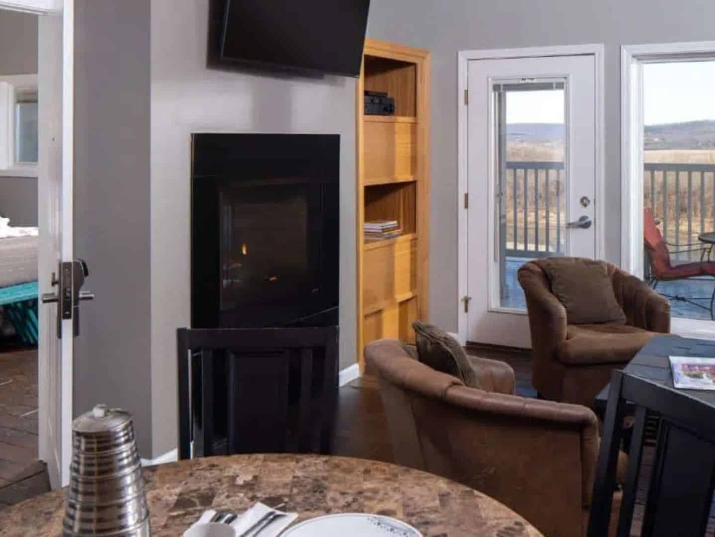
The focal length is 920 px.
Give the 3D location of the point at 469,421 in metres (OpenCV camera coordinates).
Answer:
(0.33, 0.45, 2.73)

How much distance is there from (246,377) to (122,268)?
1.65 m

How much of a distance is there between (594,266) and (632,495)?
11.8 feet

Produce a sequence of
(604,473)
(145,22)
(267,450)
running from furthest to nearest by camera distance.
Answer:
(145,22) > (267,450) > (604,473)

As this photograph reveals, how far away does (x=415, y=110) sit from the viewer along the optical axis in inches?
240

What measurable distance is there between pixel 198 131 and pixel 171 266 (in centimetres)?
59

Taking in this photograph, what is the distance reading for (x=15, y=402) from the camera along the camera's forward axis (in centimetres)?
489

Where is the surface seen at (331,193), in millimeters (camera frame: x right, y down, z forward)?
(-137, -403, 4936)

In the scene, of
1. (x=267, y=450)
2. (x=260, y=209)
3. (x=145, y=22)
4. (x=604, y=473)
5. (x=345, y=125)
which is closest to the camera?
(x=604, y=473)

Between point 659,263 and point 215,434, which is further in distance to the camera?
point 659,263

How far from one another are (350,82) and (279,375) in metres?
3.26

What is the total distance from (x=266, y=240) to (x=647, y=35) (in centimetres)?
273

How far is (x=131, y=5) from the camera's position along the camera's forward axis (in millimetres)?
3572

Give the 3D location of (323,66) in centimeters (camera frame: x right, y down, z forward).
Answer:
(-17, -103, 472)

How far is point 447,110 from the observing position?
6.13 metres

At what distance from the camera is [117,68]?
362 centimetres

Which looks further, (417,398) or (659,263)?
(659,263)

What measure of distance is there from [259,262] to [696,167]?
2842 millimetres

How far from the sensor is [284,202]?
14.8ft

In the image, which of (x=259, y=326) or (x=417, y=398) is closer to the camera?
(x=417, y=398)

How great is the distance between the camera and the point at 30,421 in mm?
4548

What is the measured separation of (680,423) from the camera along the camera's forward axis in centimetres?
156

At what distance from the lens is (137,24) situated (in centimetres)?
356
